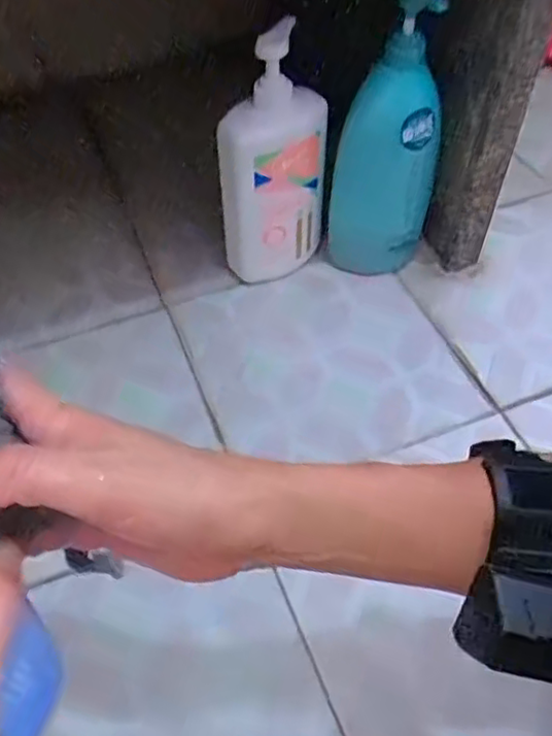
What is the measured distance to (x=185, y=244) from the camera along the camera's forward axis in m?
0.687

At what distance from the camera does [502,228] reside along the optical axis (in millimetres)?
739

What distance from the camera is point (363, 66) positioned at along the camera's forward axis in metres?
0.597

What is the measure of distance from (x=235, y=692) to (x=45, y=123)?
0.505 metres

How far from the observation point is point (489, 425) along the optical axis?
0.610 meters

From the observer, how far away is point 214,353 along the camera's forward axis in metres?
0.649

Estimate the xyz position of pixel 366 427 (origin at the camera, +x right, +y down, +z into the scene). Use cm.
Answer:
(8.3, 5.4, 62.3)

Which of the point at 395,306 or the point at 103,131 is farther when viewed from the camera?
the point at 395,306

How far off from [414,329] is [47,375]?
37.1 centimetres

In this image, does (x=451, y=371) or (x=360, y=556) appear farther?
(x=451, y=371)

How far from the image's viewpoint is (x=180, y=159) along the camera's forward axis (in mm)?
616

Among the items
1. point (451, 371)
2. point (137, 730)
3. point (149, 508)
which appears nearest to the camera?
point (149, 508)

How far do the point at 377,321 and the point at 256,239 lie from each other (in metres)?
0.148

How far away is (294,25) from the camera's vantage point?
55.5 centimetres

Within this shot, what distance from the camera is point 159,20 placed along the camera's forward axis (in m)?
0.503

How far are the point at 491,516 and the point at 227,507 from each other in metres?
0.109

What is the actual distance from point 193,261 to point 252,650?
38.6cm

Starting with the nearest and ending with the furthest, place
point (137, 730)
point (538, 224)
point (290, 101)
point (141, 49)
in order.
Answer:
point (137, 730) → point (141, 49) → point (290, 101) → point (538, 224)

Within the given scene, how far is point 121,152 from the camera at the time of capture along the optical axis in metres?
0.617

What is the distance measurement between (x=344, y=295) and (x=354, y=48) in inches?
9.25

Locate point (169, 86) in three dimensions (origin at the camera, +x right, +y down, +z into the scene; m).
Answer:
(-0.091, -0.240, 0.555)

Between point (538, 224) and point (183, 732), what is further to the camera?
point (538, 224)

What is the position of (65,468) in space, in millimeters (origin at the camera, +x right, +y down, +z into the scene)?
(-73, 35, 229)
